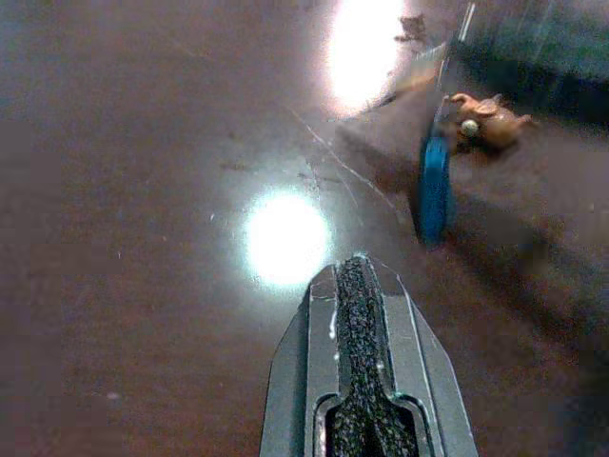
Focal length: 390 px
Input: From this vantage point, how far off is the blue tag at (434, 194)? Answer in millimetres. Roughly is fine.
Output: 161mm
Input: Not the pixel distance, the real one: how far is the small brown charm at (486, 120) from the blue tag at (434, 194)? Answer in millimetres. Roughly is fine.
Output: 51mm
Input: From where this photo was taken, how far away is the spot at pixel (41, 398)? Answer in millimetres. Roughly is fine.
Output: 117mm
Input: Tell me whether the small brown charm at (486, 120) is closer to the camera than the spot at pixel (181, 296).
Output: No
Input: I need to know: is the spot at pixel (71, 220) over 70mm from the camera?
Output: Yes
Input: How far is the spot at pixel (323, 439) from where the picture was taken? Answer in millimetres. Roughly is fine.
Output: 62mm
